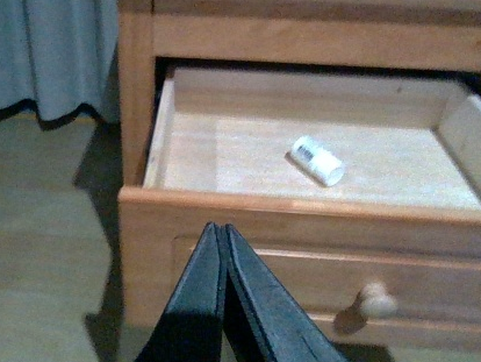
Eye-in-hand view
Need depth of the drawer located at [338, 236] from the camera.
29.9 centimeters
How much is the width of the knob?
2.5 centimeters
